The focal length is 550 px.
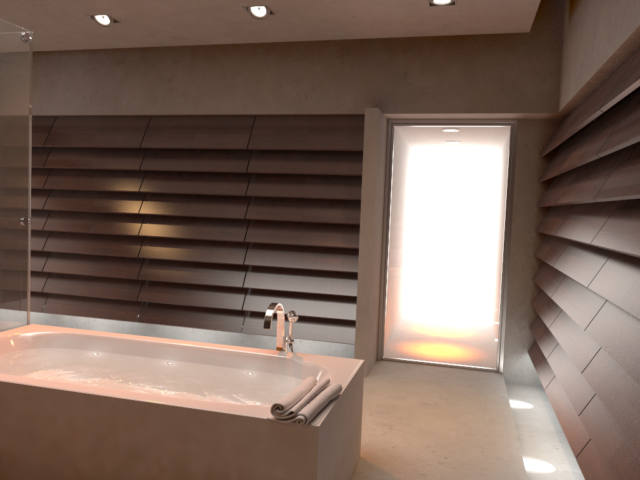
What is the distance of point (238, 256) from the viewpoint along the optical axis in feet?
15.1

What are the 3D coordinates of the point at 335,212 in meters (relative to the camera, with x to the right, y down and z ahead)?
(0.13, -0.21, 4.38)

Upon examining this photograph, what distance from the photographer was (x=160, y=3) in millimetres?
3492

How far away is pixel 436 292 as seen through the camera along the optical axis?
14.8ft

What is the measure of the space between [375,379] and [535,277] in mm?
1442

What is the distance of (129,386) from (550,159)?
11.1ft

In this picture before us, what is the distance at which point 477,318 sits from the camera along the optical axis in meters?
4.45

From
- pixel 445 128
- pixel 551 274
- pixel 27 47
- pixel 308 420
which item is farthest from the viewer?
pixel 445 128

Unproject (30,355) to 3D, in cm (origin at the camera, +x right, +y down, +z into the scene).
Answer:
(-153, 61, 293)

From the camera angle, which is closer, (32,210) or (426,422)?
(426,422)

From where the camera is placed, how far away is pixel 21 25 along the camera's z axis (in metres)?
4.07

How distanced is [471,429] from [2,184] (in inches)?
118

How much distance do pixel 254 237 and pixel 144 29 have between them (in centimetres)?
176

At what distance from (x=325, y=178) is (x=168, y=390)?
240 centimetres

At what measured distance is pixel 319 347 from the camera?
4606 mm

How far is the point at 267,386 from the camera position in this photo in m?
2.58

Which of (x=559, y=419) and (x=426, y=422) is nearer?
(x=559, y=419)

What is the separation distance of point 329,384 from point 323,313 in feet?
6.67

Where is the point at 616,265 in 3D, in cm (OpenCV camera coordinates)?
(118, 10, 220)

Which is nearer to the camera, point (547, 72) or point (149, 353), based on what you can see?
point (149, 353)

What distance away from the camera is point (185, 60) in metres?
4.69

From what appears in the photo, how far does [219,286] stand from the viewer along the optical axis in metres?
4.72

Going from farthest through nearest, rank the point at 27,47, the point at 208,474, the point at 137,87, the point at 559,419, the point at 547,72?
the point at 137,87
the point at 547,72
the point at 27,47
the point at 559,419
the point at 208,474
